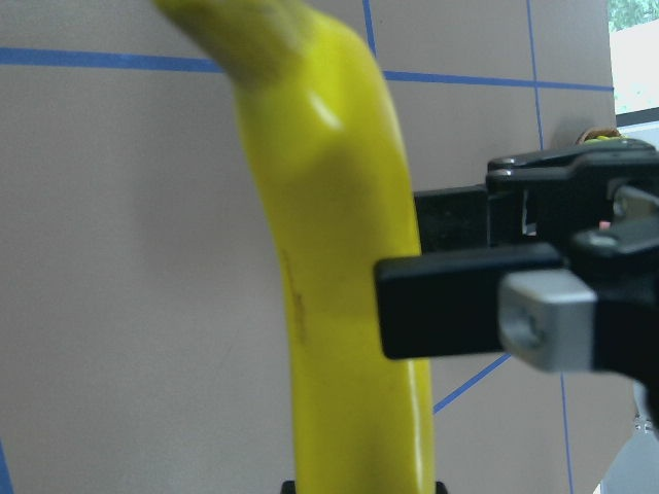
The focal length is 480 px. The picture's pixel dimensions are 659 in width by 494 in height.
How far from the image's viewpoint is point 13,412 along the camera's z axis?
28.8 cm

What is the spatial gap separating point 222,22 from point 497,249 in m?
0.074

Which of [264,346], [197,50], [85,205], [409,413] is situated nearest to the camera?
[409,413]

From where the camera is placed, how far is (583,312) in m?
0.080

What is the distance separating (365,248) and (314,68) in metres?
0.046

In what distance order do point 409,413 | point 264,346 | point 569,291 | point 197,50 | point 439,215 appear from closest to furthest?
point 569,291 → point 409,413 → point 439,215 → point 197,50 → point 264,346

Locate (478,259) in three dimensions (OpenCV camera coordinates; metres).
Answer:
(0.029, 0.002, 0.094)

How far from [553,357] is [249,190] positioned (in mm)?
345

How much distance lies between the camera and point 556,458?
2.740 feet

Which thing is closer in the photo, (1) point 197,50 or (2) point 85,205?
(2) point 85,205

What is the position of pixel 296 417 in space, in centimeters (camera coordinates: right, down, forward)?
(-1.0, 5.0, 14.2)

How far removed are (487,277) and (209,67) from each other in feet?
1.135

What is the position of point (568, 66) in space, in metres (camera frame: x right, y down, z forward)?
(0.438, -0.334, 0.872)

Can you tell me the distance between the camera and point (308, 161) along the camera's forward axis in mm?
115

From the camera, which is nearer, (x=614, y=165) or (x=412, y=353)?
(x=412, y=353)

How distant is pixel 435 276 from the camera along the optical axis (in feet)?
0.311

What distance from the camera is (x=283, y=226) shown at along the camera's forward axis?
0.412 feet

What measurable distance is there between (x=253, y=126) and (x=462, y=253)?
59 mm

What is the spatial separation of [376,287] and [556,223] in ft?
0.267

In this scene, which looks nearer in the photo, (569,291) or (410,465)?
(569,291)

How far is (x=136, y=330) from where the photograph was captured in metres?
0.339

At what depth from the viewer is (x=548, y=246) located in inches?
3.69

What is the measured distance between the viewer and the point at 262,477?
1.356 feet
